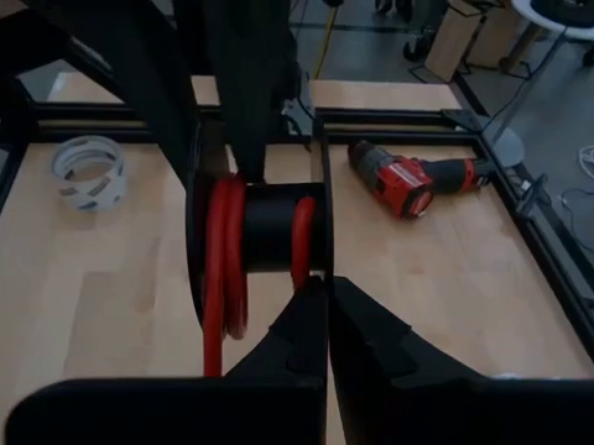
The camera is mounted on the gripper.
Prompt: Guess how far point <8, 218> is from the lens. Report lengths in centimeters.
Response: 50.4 cm

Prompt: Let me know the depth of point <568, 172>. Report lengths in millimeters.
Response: 1949 mm

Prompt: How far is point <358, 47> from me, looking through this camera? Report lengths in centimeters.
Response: 242.3 cm

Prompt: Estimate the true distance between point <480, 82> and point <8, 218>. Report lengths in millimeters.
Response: 2450 mm

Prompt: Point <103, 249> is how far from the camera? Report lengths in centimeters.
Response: 49.5 cm

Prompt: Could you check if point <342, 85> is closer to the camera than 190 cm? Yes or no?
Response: yes

